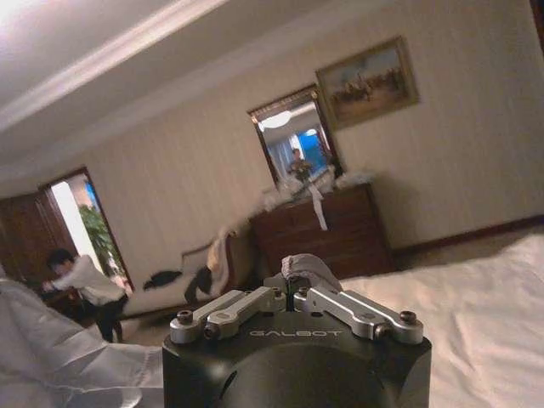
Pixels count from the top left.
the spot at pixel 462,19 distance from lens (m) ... 2.860
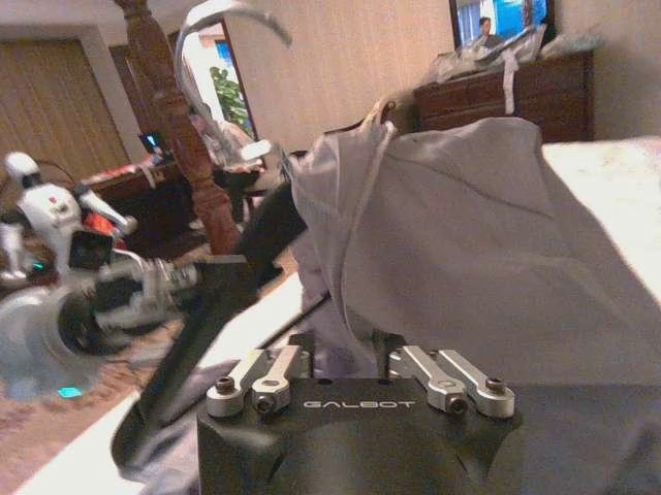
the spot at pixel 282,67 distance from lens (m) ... 4.248
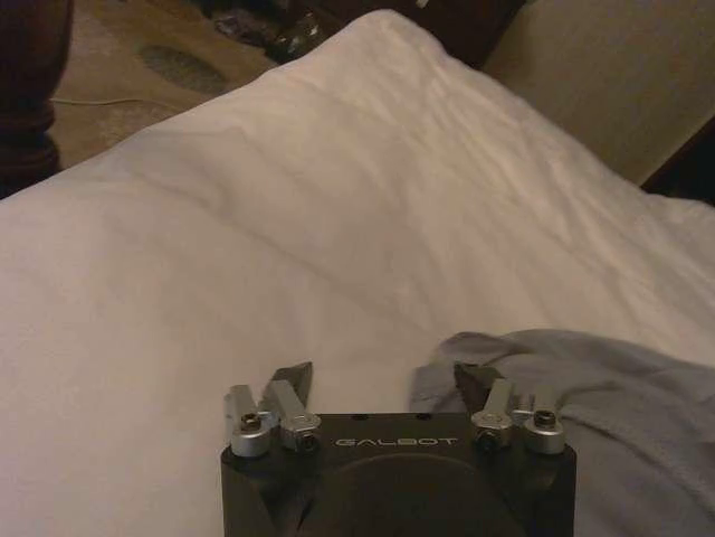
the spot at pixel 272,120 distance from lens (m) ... 0.401
